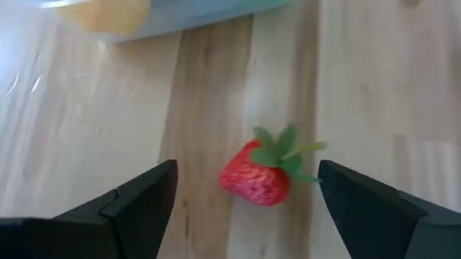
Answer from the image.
1. What lateral offset do the fingertips have to make up to be aligned with the toy strawberry seen at (263, 173)? Use millimeters.
4 mm to the right
